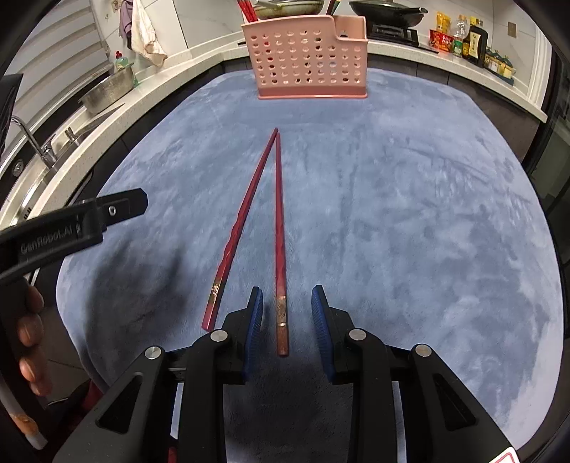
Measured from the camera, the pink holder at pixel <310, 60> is 246 millimeters away.
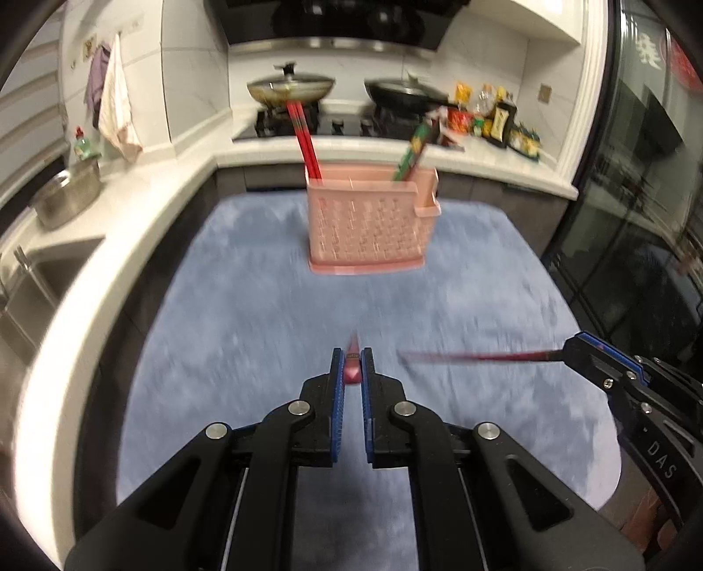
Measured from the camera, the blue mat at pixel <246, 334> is 321 millimeters away.
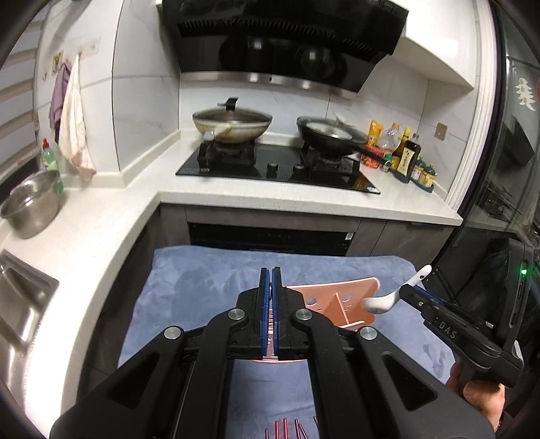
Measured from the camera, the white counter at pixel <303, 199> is 612 millimeters away.
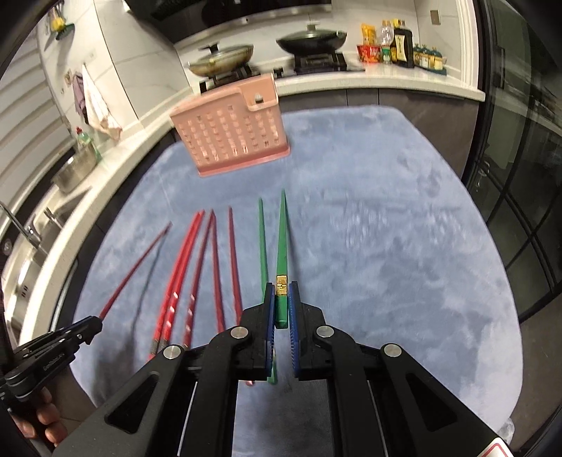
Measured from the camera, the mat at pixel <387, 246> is 223 millimeters away.
